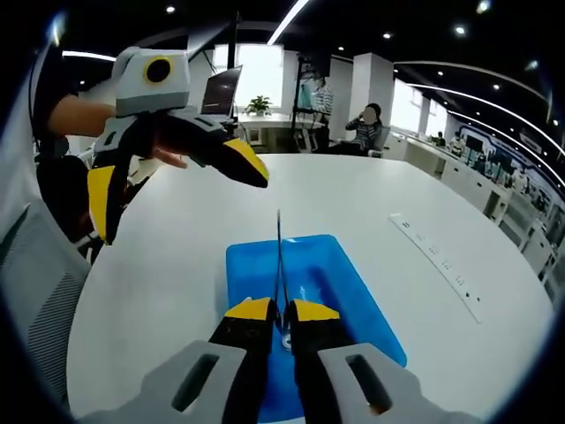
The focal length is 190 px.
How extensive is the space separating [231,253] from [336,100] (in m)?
4.786

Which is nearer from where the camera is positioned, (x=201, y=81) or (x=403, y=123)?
(x=201, y=81)

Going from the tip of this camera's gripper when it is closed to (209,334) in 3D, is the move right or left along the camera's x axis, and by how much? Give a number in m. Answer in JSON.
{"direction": "left", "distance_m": 0.078}

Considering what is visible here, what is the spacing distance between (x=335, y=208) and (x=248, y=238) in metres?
0.184

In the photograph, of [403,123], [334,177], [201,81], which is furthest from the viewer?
[403,123]

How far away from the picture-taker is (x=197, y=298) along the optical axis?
18.2 cm

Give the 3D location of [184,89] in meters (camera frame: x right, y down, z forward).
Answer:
(-0.094, -0.120, 0.129)

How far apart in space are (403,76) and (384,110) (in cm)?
157.7

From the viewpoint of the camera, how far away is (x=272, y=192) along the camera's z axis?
1.344 feet

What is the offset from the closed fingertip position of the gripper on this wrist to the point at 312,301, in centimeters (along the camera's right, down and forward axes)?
(2.9, 3.4, 6.5)

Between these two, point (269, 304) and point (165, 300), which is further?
point (165, 300)

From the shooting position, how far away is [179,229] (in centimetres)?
28.1

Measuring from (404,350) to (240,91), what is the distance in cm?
445.4

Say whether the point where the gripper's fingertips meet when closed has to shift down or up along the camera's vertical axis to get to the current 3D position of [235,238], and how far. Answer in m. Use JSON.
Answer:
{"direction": "up", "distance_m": 0.027}

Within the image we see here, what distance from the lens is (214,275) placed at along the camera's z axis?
21.4 centimetres

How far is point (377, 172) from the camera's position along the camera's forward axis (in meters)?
0.596

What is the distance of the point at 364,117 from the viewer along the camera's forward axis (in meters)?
1.768

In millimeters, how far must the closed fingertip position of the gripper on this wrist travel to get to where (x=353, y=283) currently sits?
77

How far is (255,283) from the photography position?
20.5 centimetres

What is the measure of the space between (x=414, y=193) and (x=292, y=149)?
203.1 centimetres

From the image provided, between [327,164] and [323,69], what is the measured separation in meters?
1.375

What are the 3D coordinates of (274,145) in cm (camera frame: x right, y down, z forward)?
(-13.1, -110.8, 278.6)

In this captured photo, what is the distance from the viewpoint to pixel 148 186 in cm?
41.1

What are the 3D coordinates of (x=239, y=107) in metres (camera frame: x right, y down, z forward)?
(-0.958, -2.383, 3.526)

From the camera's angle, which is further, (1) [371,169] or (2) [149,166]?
(2) [149,166]

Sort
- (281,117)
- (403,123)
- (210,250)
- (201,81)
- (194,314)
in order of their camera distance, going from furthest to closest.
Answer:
(403,123)
(201,81)
(281,117)
(210,250)
(194,314)

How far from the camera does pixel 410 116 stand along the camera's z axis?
12.610ft
